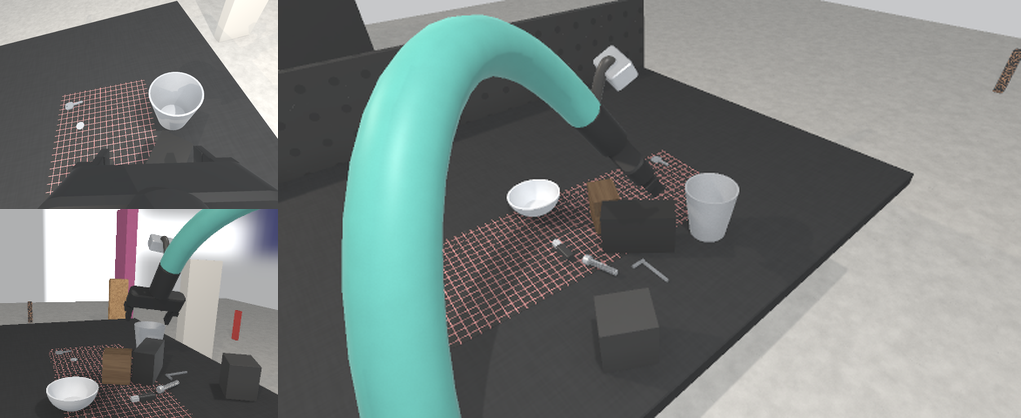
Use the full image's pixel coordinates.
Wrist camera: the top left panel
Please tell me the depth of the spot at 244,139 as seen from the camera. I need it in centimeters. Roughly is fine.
28 centimeters
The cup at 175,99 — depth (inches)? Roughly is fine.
12 inches
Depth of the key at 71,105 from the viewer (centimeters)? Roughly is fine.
37 centimeters
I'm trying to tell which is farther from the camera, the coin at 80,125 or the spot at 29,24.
the spot at 29,24
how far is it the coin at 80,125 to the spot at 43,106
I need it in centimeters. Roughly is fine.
13 centimeters
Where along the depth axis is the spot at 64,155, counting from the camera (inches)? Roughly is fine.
12 inches
